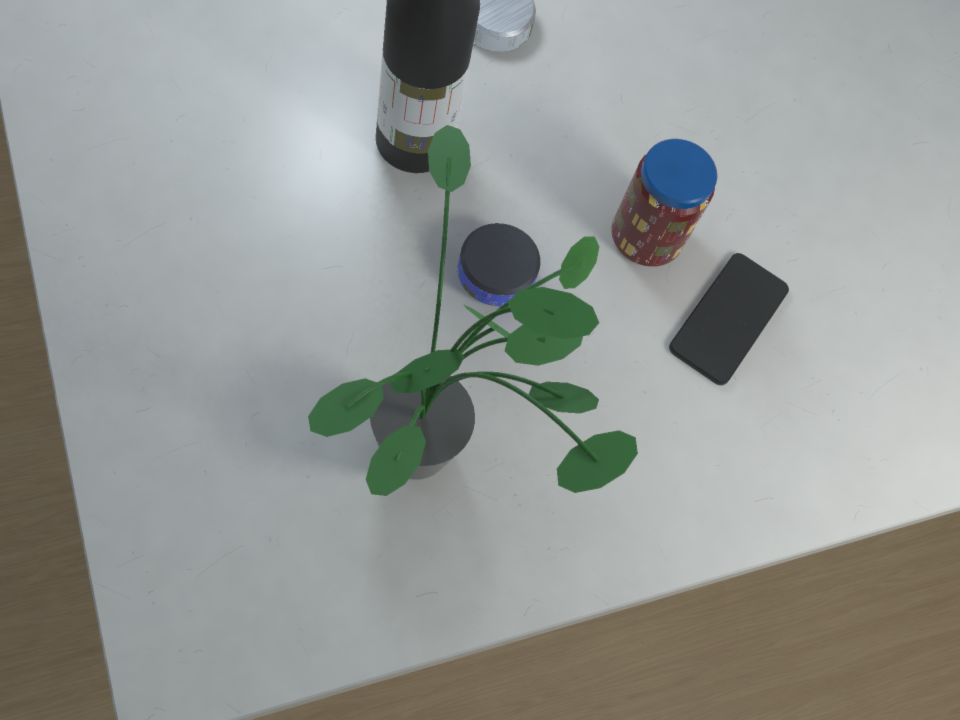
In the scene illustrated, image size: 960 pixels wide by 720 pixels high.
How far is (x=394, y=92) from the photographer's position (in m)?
1.198

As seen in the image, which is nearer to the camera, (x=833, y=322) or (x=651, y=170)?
(x=651, y=170)

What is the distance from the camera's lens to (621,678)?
68.38 inches

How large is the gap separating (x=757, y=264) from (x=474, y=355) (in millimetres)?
336

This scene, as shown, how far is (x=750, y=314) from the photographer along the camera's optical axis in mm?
1288

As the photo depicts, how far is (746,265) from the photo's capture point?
1312mm

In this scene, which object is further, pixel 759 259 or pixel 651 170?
pixel 759 259

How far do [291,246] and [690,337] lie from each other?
1.422 feet

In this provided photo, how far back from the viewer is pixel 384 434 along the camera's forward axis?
1.097 metres

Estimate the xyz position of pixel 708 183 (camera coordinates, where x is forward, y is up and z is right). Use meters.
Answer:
(1.193, 0.176, 0.228)

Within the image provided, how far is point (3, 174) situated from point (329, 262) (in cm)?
93.0

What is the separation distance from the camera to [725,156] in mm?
1376

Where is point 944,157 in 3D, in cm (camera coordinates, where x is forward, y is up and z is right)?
(141.5, 24.0, 55.1)

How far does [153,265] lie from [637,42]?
626 millimetres

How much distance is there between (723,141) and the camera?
1.384 m

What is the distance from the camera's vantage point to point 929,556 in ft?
6.144
